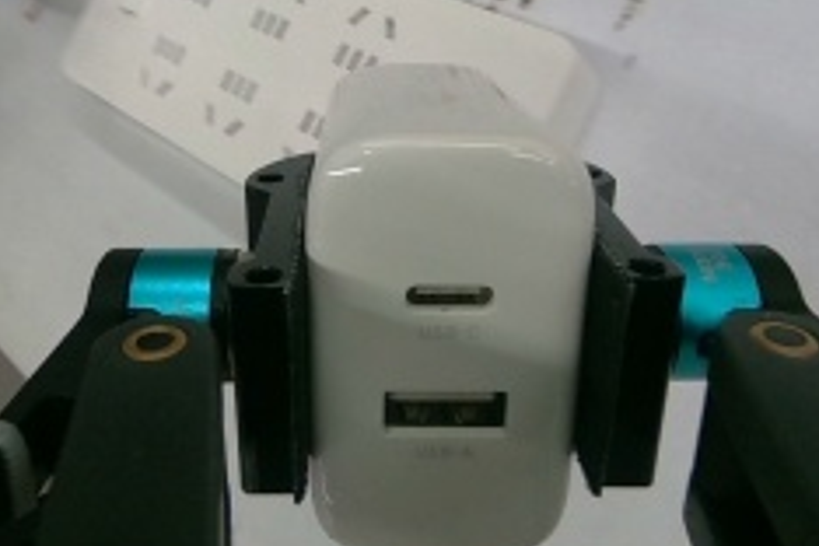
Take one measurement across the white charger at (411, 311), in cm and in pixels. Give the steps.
Physical size ≈ 2.9 cm
Edges: (313, 311), (579, 311)
Size in the image = 579 − 313 = 266 px
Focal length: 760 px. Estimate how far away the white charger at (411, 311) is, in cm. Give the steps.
Distance from the camera = focal length × physical size ÷ size in the image = 760 × 2.9 ÷ 266 = 8.3 cm
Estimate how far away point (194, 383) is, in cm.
6.5
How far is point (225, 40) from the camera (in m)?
0.286
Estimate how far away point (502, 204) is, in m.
0.078
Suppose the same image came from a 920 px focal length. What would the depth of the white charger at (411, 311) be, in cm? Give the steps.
Distance from the camera = focal length × physical size ÷ size in the image = 920 × 2.9 ÷ 266 = 10.0 cm
